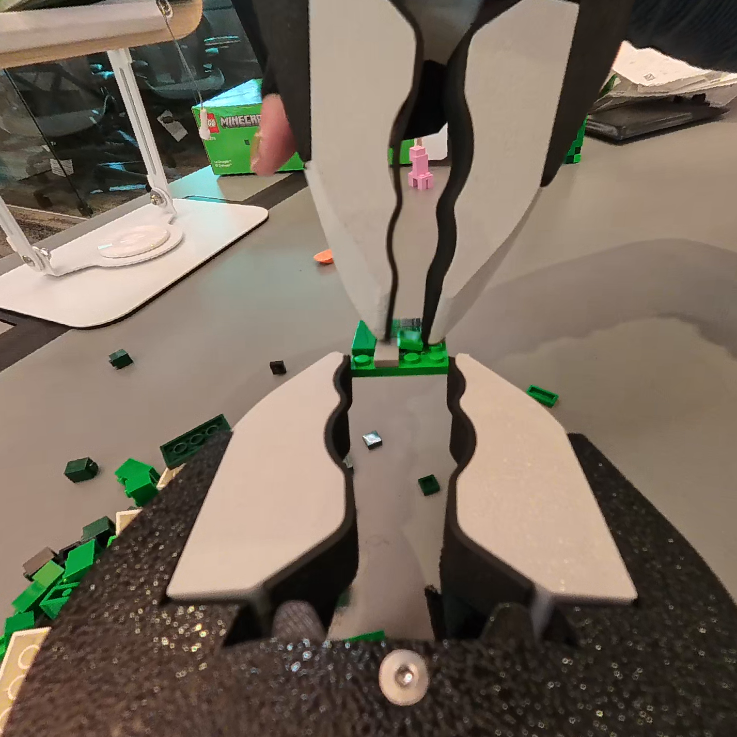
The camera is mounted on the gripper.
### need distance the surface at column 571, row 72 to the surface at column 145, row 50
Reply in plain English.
The distance separating the surface at column 571, row 72 and the surface at column 145, row 50 is roughly 3.886 meters.

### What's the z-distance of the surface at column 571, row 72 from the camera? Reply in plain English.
The surface at column 571, row 72 lies at roughly 0.106 meters from the camera.

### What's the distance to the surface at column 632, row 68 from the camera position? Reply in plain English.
From where the picture was taken, the surface at column 632, row 68 is about 0.549 meters away.

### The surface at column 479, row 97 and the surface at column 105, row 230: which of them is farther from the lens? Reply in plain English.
Of the surface at column 479, row 97 and the surface at column 105, row 230, the more remote from the camera is the surface at column 105, row 230.

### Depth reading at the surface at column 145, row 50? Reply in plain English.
In camera coordinates, the surface at column 145, row 50 has a depth of 3.036 meters.

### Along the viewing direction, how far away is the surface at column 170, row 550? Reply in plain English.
In camera coordinates, the surface at column 170, row 550 has a depth of 0.069 meters.

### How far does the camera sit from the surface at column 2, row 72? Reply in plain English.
From the look of it, the surface at column 2, row 72 is 2.614 meters from the camera.

